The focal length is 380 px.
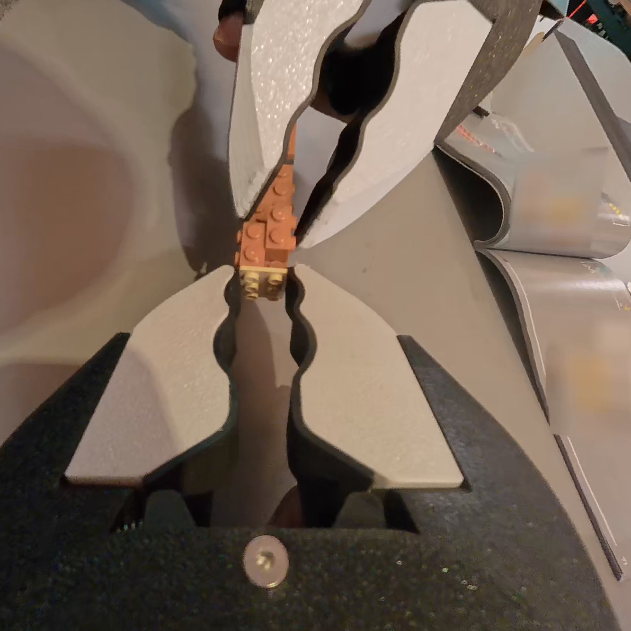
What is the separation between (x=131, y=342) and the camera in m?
0.086

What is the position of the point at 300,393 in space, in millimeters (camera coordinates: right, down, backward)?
(-4, 16, -80)

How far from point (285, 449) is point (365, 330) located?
84mm

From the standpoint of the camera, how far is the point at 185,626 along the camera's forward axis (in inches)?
1.73

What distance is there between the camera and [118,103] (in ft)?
0.630

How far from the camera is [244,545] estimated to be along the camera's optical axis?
0.170ft

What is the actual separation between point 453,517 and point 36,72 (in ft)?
0.837

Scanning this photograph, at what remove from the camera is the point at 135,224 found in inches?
6.65

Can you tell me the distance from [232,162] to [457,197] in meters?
0.227

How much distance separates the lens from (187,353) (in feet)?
0.280

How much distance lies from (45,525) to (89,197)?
0.508 ft

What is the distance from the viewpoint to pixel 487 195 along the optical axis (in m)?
0.320

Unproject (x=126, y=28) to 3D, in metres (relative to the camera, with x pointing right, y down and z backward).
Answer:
(-0.119, -0.181, -0.217)

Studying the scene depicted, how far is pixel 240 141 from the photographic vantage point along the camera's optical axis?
0.381ft

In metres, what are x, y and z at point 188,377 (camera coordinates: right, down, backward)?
(-0.028, 0.013, -0.080)

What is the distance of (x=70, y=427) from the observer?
2.60 inches
